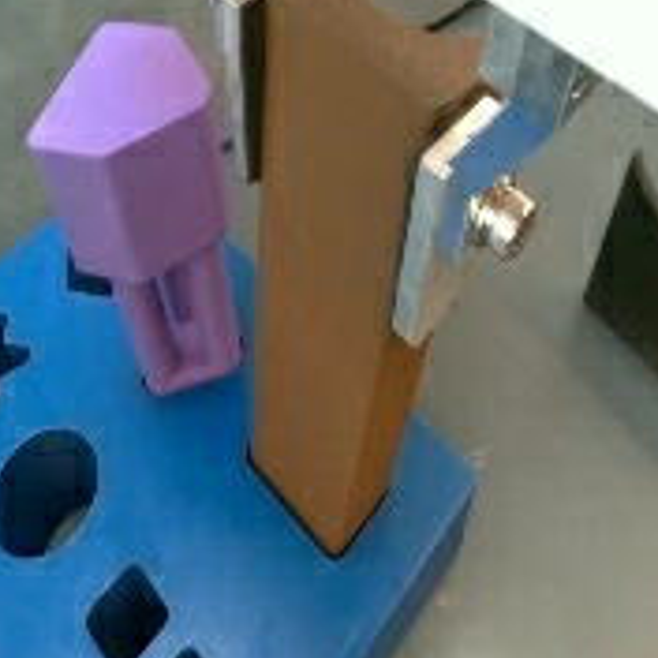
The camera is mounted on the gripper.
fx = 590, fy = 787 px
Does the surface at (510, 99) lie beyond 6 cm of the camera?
Yes.
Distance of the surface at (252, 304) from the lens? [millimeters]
275 mm.
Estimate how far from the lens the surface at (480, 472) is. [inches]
11.2 in.
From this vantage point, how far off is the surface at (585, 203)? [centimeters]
37.3 cm.
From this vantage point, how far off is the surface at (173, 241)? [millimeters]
195 mm.
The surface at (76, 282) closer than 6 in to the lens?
No.
